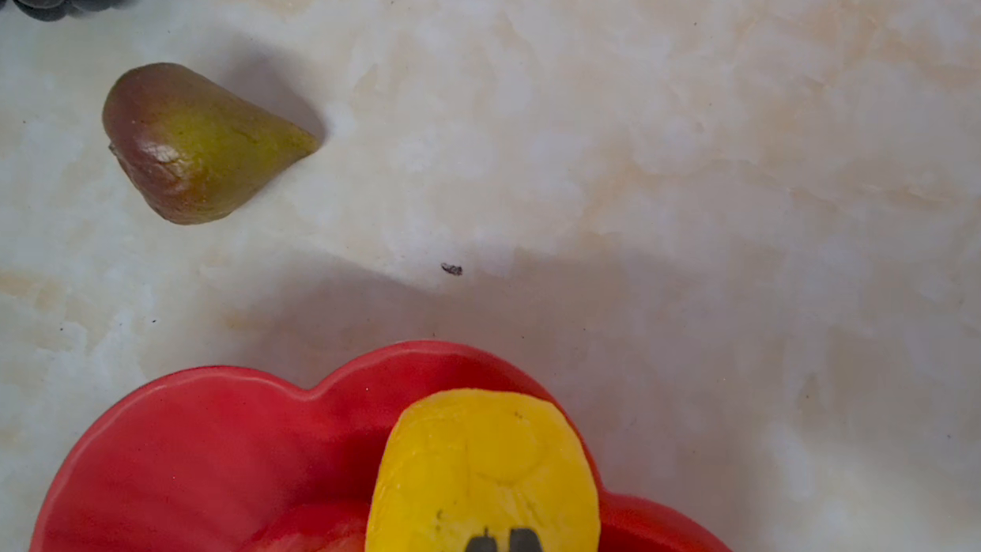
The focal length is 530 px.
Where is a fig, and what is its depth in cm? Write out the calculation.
Position in the image: (201, 143)
Edges: (163, 217), (228, 90)
Span in the image = √((228 - 163)² + (217 - 90)²) = 143 px
Actual span ≈ 4.7 cm
Depth = focal length · actual span / span in the image = 530 · 4.7 / 143 = 17.4 cm
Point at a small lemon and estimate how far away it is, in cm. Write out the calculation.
Position in the image: (479, 490)
Edges: (370, 512), (598, 512)
Span in the image = 598 - 370 = 228 px
Actual span ≈ 5.1 cm
Depth = focal length · actual span / span in the image = 530 · 5.1 / 228 = 11.9 cm
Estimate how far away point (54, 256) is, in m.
0.213
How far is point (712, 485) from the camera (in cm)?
19.2
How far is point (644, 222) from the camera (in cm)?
20.9
